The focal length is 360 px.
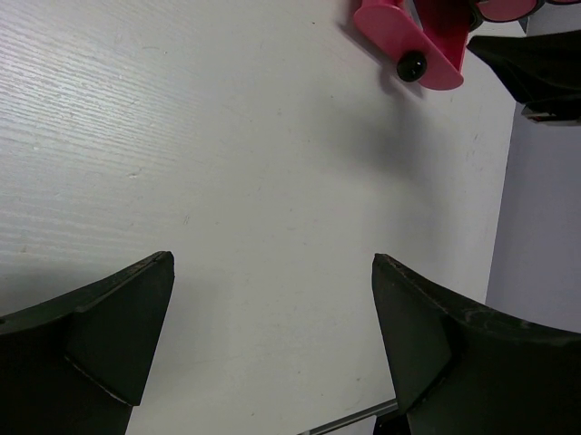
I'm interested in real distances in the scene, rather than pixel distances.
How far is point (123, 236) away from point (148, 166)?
4.9 cm

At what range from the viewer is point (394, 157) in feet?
1.40

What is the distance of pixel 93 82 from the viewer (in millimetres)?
211

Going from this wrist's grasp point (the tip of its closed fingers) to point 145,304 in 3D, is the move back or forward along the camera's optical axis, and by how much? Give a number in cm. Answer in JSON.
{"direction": "back", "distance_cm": 2.9}

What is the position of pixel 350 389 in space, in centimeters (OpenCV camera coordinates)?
(8.0, 19.9, 41.9)

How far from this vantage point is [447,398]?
8.0cm

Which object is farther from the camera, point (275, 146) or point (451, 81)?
point (451, 81)

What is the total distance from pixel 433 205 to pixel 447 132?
0.354ft

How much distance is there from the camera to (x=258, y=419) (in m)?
0.33

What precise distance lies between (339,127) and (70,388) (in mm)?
325

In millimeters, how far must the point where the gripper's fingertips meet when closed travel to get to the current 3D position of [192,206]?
131

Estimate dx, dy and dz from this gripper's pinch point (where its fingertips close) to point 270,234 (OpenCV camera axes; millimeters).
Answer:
(-7, -5, 163)

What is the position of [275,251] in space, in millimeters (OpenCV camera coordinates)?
(-7, 27, 319)

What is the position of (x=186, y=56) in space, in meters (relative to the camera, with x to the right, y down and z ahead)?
(-0.068, -0.115, 0.246)

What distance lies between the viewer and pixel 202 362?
0.921 ft

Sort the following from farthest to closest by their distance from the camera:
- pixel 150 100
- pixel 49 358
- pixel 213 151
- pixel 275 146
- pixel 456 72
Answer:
pixel 456 72 → pixel 275 146 → pixel 213 151 → pixel 150 100 → pixel 49 358

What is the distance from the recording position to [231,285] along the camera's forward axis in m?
0.29

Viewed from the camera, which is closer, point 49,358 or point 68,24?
point 49,358

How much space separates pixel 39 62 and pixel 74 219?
89 millimetres

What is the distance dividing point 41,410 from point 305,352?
310 mm

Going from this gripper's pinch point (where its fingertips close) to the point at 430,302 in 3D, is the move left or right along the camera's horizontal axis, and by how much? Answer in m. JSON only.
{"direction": "right", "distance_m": 0.043}

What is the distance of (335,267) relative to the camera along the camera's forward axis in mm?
376

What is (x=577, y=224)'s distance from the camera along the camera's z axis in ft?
2.10

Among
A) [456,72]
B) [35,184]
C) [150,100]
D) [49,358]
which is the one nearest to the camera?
[49,358]

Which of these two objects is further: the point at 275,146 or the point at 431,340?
the point at 275,146

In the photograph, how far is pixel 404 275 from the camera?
0.373 feet

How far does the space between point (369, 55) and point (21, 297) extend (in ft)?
1.22
